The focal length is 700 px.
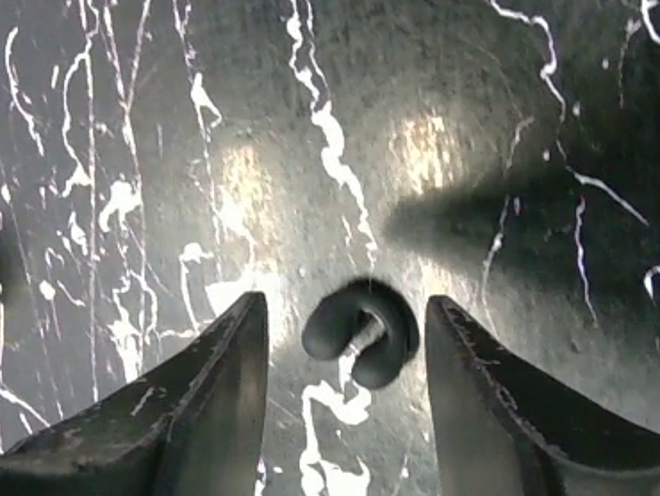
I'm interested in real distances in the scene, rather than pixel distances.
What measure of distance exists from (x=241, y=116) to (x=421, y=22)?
0.056m

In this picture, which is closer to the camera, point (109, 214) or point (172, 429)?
point (172, 429)

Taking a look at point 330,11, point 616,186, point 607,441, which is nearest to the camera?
point 607,441

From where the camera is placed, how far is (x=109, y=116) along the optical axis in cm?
20.9

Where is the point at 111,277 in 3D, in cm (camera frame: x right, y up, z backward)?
(-7.1, -0.9, -22.8)

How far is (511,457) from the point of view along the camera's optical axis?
0.068 meters

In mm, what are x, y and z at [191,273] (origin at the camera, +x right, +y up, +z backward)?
(-41, -8, -210)

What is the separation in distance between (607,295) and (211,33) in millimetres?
118

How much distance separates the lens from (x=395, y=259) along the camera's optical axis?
175 mm

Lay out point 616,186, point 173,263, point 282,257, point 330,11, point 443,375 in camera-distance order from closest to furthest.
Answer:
1. point 443,375
2. point 616,186
3. point 330,11
4. point 282,257
5. point 173,263

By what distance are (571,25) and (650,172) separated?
0.034 metres

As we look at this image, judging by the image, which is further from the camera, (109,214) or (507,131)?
(109,214)

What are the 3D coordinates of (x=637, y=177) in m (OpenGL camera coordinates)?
(0.063, 0.014, -0.141)

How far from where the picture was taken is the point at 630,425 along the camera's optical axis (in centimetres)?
7.7

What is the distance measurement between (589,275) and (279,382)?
95 millimetres

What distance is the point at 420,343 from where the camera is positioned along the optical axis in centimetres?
17.8

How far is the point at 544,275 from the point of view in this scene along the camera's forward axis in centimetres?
15.7

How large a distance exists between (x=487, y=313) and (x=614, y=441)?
0.096 meters

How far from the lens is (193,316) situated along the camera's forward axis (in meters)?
0.215

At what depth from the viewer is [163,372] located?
10.1cm

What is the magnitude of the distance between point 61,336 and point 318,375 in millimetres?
106

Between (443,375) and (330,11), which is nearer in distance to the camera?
(443,375)

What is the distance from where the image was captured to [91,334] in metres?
0.241
